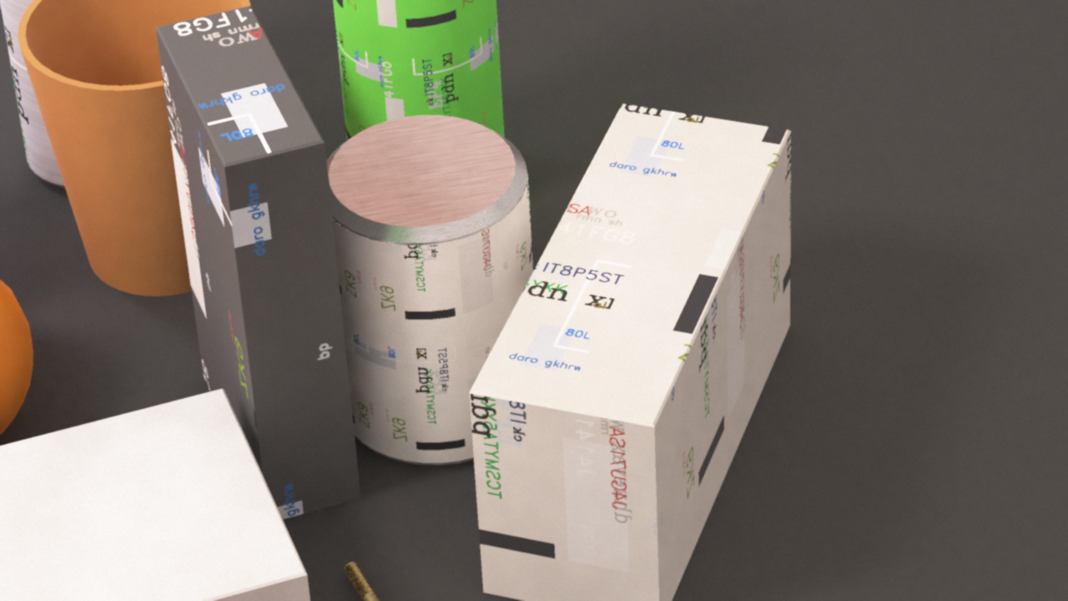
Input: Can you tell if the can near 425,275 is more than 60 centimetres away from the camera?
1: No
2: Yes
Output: 2
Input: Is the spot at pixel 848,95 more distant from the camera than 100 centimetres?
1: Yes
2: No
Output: 1
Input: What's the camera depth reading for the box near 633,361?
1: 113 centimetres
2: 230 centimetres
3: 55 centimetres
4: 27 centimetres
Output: 1
